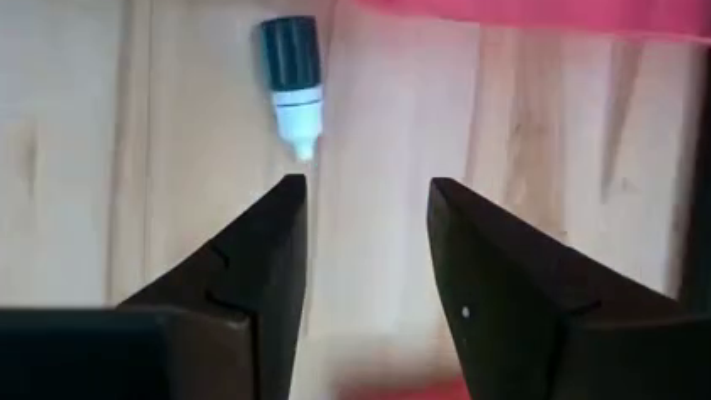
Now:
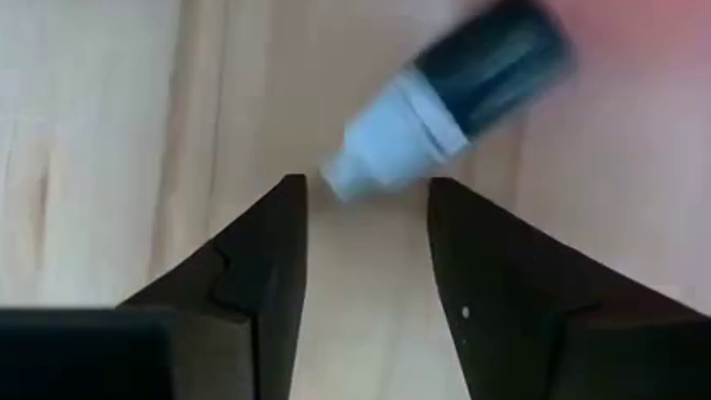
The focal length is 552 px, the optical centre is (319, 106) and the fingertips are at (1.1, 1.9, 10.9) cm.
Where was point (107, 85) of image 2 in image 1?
[70, 84]
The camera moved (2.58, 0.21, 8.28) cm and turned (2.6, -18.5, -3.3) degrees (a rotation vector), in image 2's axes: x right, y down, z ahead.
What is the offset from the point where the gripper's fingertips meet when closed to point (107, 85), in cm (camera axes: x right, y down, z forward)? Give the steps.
Same point in image 1: (70, 84)
Lens distortion: small
Corrected for the turn = (70, 84) rotated by (-2.6, 18.5, 3.3) degrees = (264, 102)
Disparity in x = 264 - 107 = 157 px
Pixels from centre = 264 - 319 = -55 px
Depth = (focal length × move right - pixels from centre × move ahead) / disparity = (552 × 2.58 - (-55) × 8.28) / 157 = (1424.16 - (-455.4)) / 157 = 1879.56 / 157 = 12.0 cm
Right of the camera = (x - centre x) × depth / focal length = (107 - 319) × 12.0 / 552 = -4.6 cm
Down from the camera = (y - centre y) × depth / focal length = (85 - 106) × 12.0 / 552 = -0.5 cm
Offset = (right, down, depth) - fingertips = (-4.6, -0.5, 12.0) - (1.1, 1.9, 10.9) = (-5.7, -2.4, 1.1) cm
If I closed now, would that point be between the fingertips? no
